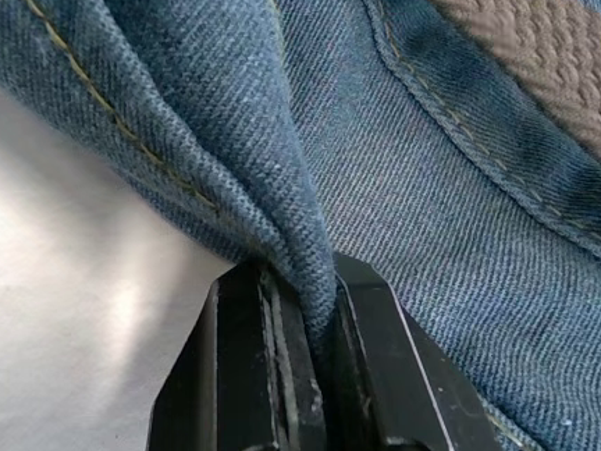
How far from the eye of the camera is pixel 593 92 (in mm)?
99

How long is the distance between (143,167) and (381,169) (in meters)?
0.049

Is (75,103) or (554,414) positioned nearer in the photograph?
(75,103)

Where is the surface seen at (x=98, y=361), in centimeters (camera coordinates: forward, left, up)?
(9.2, 3.6, -2.4)

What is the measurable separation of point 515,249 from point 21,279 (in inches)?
3.62

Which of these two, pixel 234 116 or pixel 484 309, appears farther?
pixel 484 309

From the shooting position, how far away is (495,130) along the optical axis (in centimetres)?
11.3

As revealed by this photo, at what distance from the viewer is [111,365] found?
0.304 feet

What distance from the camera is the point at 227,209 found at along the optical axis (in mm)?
69

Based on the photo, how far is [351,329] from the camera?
0.067 metres

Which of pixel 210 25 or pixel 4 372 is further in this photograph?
pixel 4 372

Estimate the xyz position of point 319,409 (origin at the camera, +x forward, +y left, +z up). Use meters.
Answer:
(0.062, -0.002, -0.021)

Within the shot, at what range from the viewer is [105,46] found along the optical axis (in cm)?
6.2

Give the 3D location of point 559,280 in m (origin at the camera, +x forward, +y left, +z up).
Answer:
(0.105, -0.048, -0.010)

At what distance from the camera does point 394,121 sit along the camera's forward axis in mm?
110

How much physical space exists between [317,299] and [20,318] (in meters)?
0.057

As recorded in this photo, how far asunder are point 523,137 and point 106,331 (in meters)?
0.090

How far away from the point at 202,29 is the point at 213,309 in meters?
0.034

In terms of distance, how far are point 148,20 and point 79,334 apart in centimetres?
5.7

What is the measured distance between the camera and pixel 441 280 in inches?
3.89

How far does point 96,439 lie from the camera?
88 millimetres
